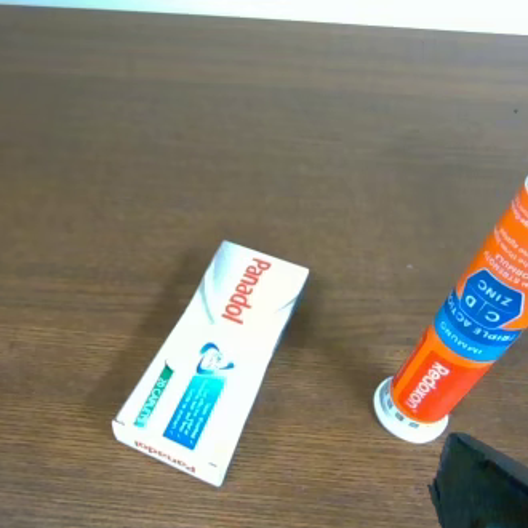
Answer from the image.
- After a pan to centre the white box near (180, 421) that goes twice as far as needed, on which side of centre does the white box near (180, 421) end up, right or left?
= right
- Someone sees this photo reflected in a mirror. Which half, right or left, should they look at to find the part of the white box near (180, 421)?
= right
